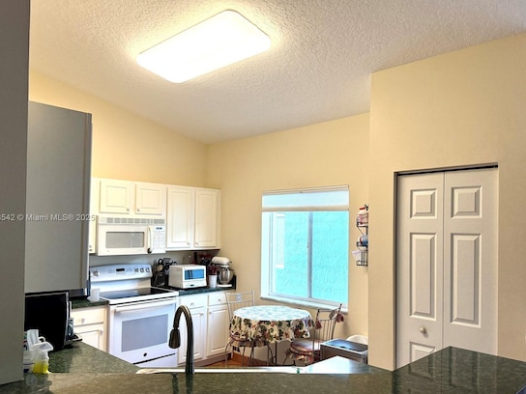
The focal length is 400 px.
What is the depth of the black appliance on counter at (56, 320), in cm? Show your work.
Edge pixels: (56, 291), (56, 350)
Actual size ≈ 30.7 cm
Size in the image = 350 - 291 = 59 px
Distance = focal length * actual size / size in the image = 400 * 30.7 / 59 = 208.1 cm
